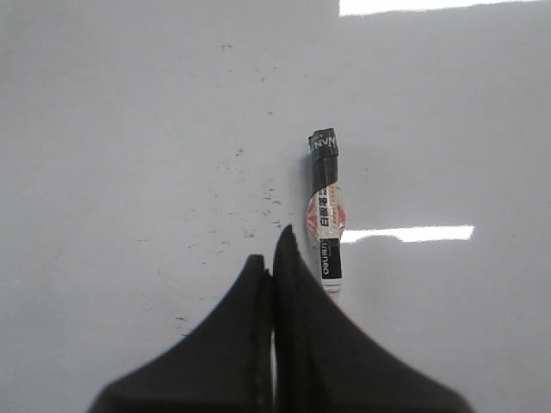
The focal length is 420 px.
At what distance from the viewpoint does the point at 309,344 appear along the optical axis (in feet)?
0.242

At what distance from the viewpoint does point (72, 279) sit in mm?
328

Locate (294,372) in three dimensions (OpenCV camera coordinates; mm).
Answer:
(3, 34, 78)

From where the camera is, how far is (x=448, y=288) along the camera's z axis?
0.315m

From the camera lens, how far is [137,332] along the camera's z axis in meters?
0.320

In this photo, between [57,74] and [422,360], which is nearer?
[422,360]

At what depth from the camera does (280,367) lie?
0.100 m

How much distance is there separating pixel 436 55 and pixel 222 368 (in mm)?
339

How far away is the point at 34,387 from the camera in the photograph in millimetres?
318

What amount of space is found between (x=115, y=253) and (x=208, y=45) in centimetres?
18.5

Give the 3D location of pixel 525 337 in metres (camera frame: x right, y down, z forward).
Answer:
(0.179, 0.108, 0.306)

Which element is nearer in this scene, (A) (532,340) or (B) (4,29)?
(A) (532,340)

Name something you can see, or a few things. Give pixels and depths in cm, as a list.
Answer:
- black-and-white marker [327,216]: 30.1 cm
- whiteboard [130,130]: 34.5 cm

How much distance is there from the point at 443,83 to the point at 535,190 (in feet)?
0.352

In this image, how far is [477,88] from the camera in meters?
0.337

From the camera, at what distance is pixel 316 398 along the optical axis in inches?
2.46

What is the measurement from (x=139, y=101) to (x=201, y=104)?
0.166ft
